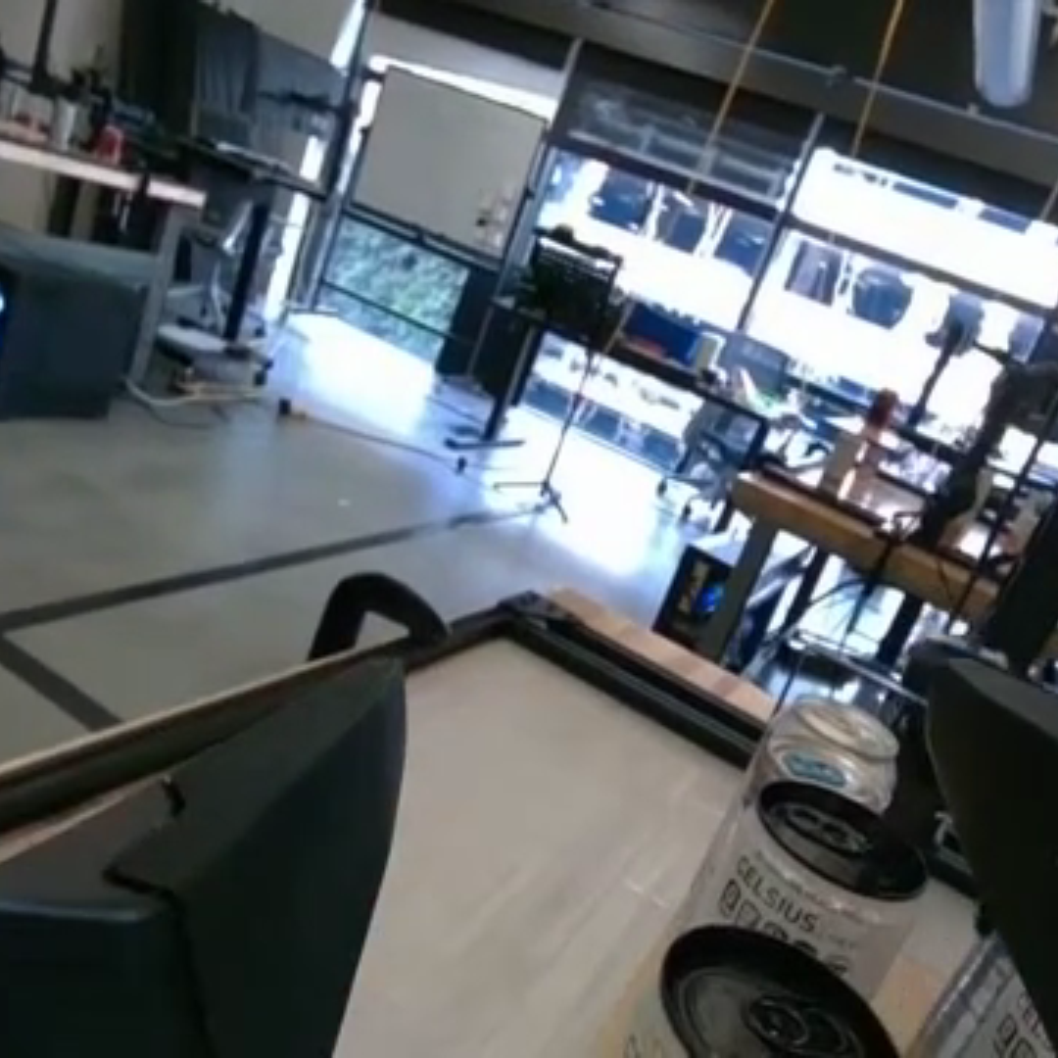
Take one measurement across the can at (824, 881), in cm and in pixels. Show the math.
Physical span ≈ 5.6 cm
Endpoints: (726, 844), (913, 916)
Span in pixels = √((913 - 726)² + (916 - 844)²) = 200 px
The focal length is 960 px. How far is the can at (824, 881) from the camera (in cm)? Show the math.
Depth = focal length × physical span / span in pixels = 960 × 5.6 / 200 = 26.9 cm
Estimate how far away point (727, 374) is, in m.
3.802
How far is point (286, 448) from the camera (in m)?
3.552
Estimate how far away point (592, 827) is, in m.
0.622
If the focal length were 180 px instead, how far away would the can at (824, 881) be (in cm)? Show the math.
Depth = focal length × physical span / span in pixels = 180 × 5.6 / 200 = 5.0 cm
